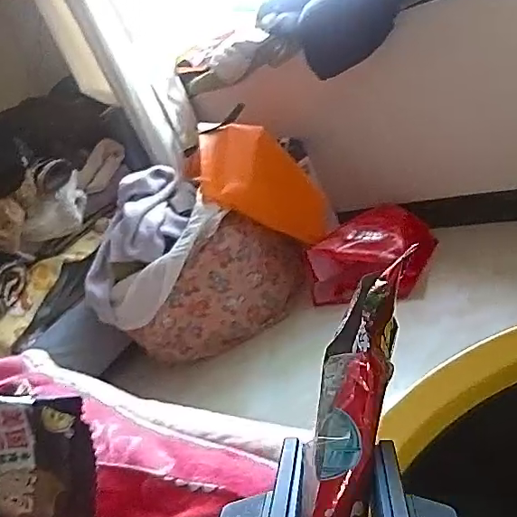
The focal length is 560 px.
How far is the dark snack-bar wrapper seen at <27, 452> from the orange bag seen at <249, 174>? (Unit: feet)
4.5 feet

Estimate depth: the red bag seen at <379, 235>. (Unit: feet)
4.9 feet

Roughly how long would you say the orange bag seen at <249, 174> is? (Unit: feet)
1.3 feet

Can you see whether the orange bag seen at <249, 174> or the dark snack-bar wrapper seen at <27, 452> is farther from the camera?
the orange bag

